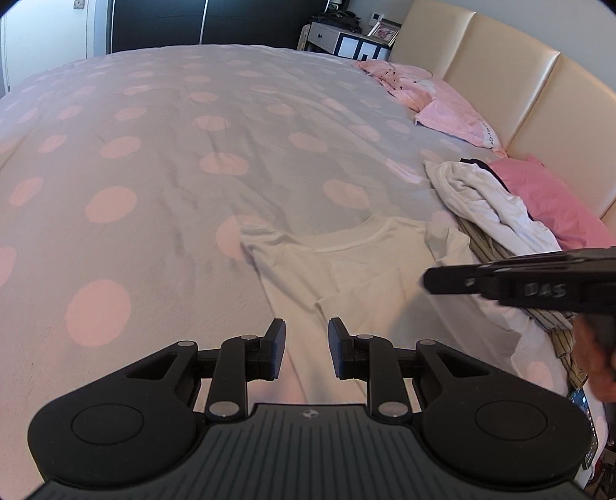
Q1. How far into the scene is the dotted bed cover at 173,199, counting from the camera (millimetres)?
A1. Roughly 327 millimetres.

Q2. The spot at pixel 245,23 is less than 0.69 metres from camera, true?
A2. No

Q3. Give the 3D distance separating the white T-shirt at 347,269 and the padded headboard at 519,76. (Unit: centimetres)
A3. approx 114.0 centimetres

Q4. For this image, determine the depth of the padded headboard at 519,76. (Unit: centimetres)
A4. It's 73.1 centimetres away.

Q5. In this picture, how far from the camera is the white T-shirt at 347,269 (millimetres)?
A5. It's 321 millimetres away.

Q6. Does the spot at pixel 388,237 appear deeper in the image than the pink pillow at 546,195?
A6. No

